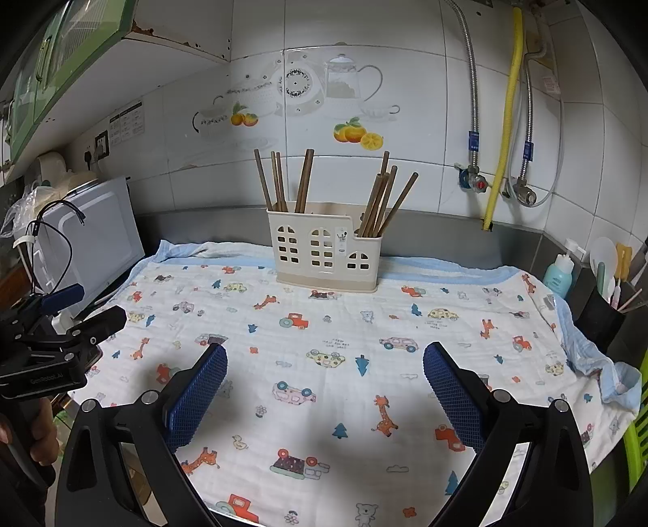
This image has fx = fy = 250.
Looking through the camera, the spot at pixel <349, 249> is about 406 millimeters away.
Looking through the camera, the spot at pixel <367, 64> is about 353 millimeters away.
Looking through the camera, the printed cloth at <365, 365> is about 310 millimeters away.
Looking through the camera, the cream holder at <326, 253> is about 419 millimeters away.
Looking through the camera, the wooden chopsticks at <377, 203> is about 325 millimeters away.
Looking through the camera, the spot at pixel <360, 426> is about 237 millimeters away.
